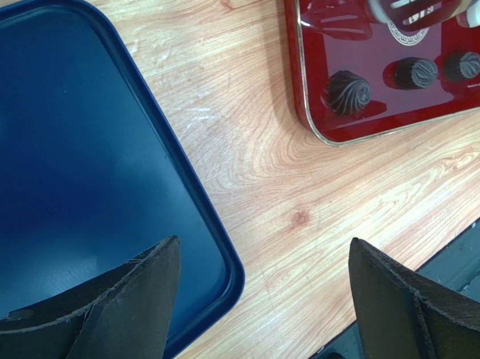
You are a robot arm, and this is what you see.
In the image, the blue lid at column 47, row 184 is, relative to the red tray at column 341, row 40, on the left.
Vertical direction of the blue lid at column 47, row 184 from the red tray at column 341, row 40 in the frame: down
